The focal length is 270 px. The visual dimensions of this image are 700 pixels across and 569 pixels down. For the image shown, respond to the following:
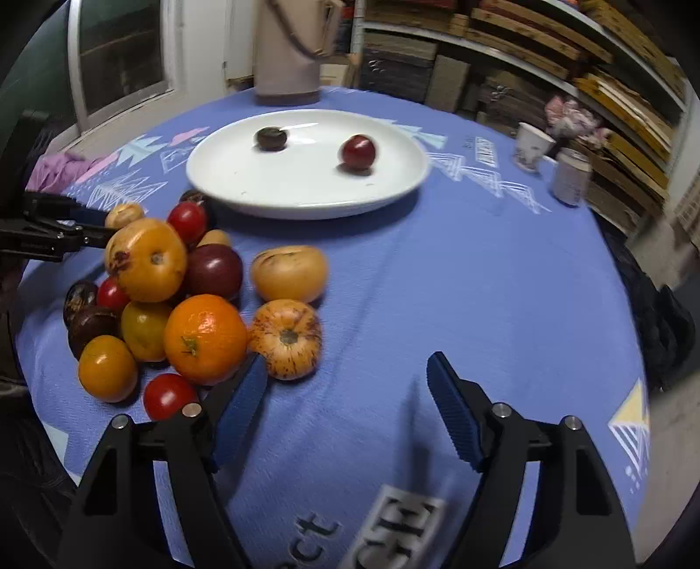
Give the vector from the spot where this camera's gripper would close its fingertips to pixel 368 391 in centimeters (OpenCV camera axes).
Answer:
(1.1, 1.8, 0.6)

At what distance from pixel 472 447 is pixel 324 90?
0.77m

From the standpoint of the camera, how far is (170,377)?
10.6 centimetres

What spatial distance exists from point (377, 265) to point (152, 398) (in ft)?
0.55

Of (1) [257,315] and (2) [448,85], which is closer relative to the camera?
(1) [257,315]

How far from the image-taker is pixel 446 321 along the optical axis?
167 mm

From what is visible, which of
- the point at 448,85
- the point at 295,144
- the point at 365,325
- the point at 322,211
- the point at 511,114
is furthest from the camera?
the point at 448,85

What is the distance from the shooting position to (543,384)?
138mm

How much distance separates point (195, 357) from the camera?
10.5cm

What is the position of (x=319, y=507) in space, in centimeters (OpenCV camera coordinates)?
(-1.2, 10.1, 9.3)

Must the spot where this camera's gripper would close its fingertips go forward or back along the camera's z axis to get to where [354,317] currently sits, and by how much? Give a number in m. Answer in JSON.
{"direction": "forward", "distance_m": 0.034}

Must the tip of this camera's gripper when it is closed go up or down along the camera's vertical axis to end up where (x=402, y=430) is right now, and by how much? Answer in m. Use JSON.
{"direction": "down", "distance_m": 0.037}

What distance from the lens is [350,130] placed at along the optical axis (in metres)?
0.33

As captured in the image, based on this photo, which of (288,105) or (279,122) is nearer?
(279,122)

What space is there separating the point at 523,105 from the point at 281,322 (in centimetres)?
147.5

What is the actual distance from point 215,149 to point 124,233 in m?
0.22

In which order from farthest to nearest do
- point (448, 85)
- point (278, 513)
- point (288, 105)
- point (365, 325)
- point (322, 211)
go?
point (448, 85) → point (288, 105) → point (322, 211) → point (365, 325) → point (278, 513)

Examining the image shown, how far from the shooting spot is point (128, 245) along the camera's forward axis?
9.4 cm

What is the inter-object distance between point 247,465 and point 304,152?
312mm

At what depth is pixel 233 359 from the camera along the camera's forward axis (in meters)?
0.12

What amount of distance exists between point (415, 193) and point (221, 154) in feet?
0.75

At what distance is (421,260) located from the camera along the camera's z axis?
0.20 meters

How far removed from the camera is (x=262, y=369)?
0.356 ft

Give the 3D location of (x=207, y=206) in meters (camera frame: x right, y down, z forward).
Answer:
(-0.106, -0.063, 0.180)

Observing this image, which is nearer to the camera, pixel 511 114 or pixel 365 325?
pixel 365 325

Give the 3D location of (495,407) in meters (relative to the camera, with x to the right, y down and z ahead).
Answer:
(0.047, 0.038, 0.069)

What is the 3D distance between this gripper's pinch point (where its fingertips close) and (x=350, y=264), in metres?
0.08
